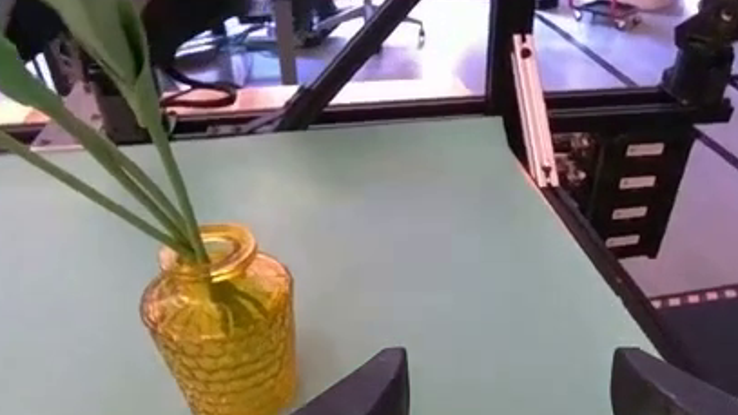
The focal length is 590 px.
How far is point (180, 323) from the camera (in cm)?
27.5
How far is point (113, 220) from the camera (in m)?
0.46
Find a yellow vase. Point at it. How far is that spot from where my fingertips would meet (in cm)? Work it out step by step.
Where the fingertips would meet: at (511, 378), depth ≈ 11.0 cm
Yellow vase: at (216, 307), depth ≈ 27.6 cm
Forward = object depth − fingertip depth = 27.6 − 11.0 = 16.6 cm
Right of the fingertips ≈ -12.4 cm
Down from the fingertips ≈ -0.4 cm
Straight-line distance = √(forward² + right² + down²) = √(16.6² + (-12.4)² + (-0.4)²) = 20.7 cm
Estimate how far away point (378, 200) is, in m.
0.50
